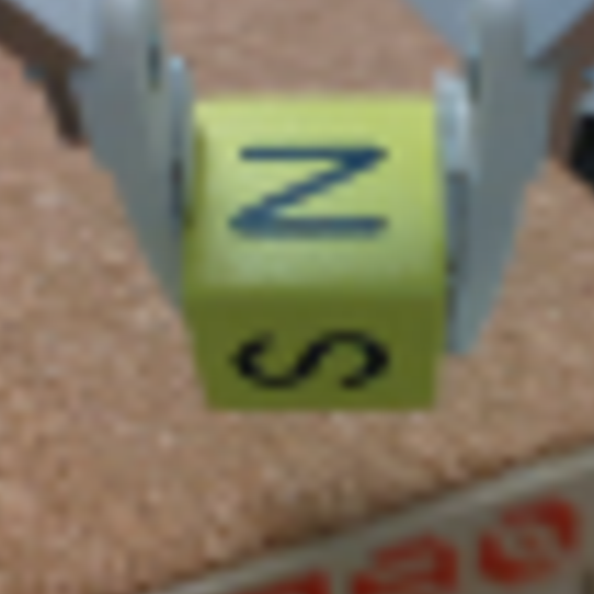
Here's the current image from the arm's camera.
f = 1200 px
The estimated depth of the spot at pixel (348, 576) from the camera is 0.24 meters.
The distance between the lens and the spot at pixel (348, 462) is 0.24 meters.
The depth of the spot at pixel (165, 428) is 0.25 meters.
